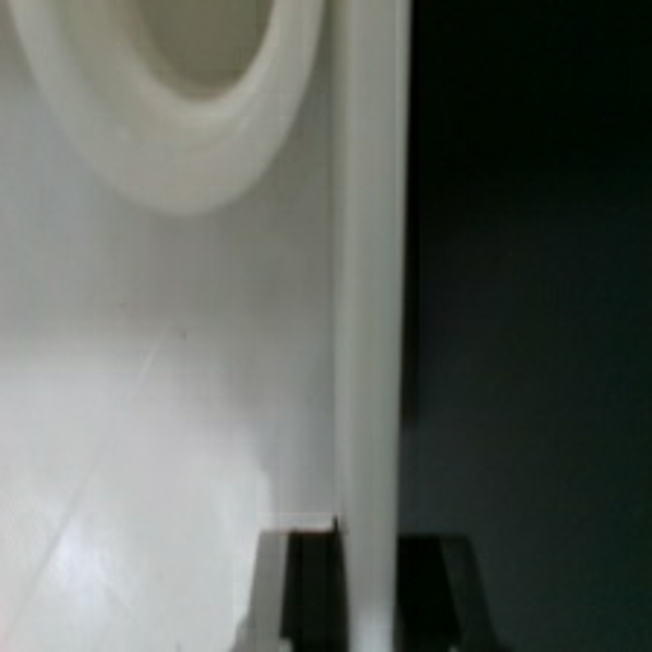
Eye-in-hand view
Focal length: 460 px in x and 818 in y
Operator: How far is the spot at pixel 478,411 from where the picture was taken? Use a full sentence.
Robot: The distance between the lens and the spot at pixel 478,411 is 11.1 centimetres.
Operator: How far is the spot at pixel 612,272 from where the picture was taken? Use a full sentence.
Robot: The distance between the lens and the spot at pixel 612,272 is 10.8 centimetres.
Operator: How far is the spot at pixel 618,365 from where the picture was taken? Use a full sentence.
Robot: The distance between the lens and the spot at pixel 618,365 is 11.2 centimetres.
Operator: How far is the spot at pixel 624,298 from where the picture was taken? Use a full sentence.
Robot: The distance between the lens and the spot at pixel 624,298 is 10.9 centimetres.
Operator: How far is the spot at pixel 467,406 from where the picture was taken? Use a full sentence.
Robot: The distance between the lens and the spot at pixel 467,406 is 11.1 centimetres.
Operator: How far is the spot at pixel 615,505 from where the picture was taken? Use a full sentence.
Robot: The distance between the lens and the spot at pixel 615,505 is 12.0 centimetres.
